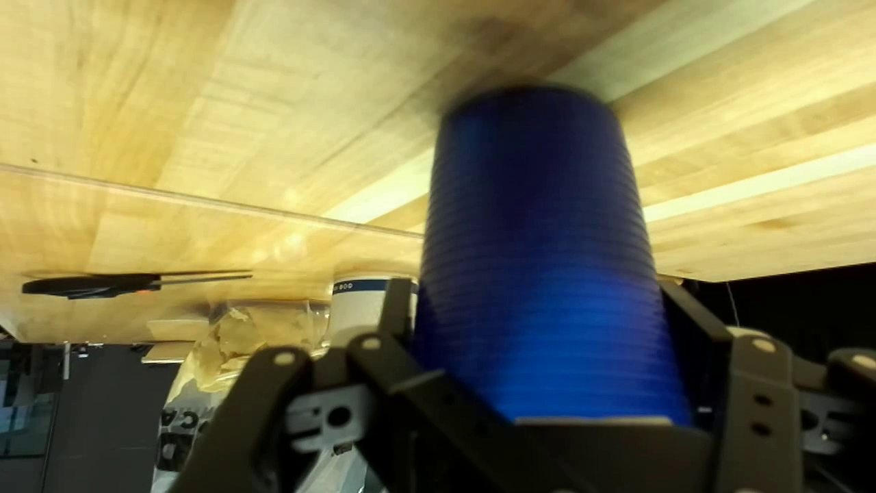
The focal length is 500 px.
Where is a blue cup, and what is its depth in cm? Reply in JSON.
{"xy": [540, 253], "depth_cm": 12.7}
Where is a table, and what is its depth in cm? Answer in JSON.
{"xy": [171, 103], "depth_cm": 15.7}
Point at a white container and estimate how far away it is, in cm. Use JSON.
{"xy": [356, 306], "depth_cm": 43.6}
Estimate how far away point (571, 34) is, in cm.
12.6
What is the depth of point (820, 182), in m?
0.23
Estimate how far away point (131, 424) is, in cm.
513.8
